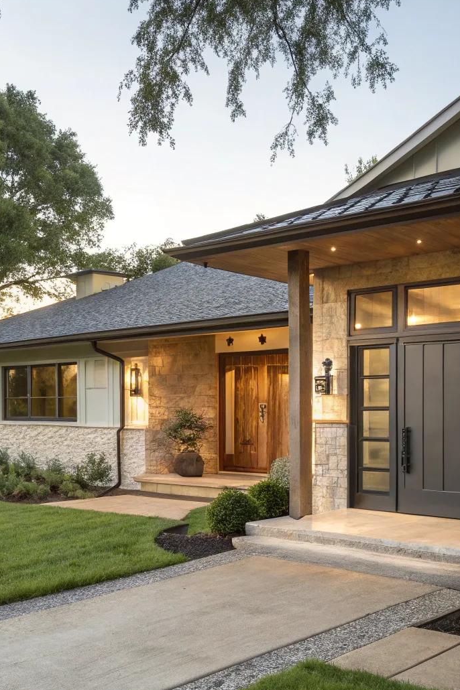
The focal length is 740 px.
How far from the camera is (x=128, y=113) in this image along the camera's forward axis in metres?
6.27

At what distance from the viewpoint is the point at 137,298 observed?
637 inches

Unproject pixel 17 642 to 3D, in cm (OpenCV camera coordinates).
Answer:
(-146, 205, 514)

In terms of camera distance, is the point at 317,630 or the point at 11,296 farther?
the point at 11,296

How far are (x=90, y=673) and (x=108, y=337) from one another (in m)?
9.18

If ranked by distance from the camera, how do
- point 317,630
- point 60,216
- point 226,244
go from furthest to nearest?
point 60,216 → point 226,244 → point 317,630

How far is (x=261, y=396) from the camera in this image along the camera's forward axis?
12.8 m

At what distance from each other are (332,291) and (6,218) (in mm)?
21309

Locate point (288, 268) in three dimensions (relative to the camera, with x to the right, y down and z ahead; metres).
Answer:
(0.64, -0.84, 8.10)

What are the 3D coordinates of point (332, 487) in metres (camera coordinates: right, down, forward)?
(1.19, 1.66, 8.74)

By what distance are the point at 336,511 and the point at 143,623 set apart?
354 centimetres

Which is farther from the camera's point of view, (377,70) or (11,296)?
(11,296)

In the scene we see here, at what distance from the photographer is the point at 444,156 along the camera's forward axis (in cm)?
838

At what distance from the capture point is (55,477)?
44.6ft

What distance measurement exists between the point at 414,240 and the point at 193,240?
2390 mm

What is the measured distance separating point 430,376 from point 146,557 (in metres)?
3.50

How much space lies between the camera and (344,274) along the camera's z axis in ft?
28.7

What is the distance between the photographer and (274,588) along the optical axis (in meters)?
6.30

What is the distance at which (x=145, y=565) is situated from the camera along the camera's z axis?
7218mm

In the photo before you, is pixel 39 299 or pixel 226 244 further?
pixel 39 299

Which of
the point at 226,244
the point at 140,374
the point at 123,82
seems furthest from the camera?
the point at 140,374

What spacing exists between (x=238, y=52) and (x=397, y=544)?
4528 millimetres

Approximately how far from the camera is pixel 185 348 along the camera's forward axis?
525 inches
